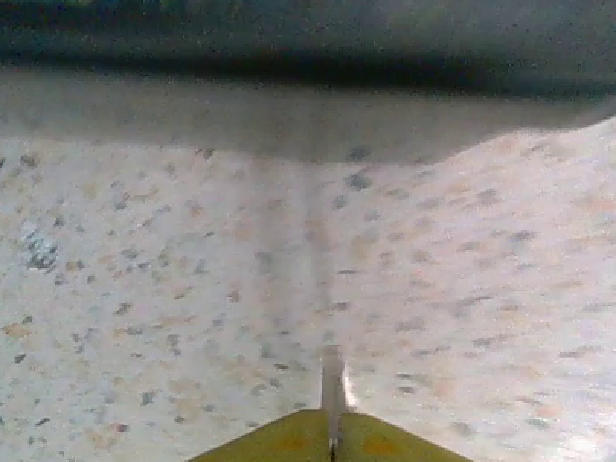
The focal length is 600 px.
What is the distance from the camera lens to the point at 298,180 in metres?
0.133

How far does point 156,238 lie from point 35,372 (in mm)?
41

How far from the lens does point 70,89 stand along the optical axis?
0.434ft

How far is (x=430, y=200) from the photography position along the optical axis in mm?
133

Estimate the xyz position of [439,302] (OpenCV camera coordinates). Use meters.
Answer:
(0.030, 0.016, 0.133)

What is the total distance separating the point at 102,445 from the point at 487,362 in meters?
0.089

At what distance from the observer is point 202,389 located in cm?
13.4

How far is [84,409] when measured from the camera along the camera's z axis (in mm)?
134

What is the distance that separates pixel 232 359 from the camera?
0.134 metres

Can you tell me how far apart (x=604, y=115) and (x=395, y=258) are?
0.189 feet

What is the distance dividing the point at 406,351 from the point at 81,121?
0.292ft

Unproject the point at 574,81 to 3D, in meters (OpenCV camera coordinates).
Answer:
(0.021, -0.012, 0.047)

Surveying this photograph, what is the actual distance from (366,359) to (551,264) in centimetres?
4.7

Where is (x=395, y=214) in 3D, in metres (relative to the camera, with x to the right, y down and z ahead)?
(0.020, -0.004, 0.133)

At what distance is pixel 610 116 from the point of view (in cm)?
13.2

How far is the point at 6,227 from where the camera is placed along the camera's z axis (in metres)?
0.133

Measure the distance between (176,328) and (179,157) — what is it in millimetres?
38

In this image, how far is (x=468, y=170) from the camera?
13.2 centimetres
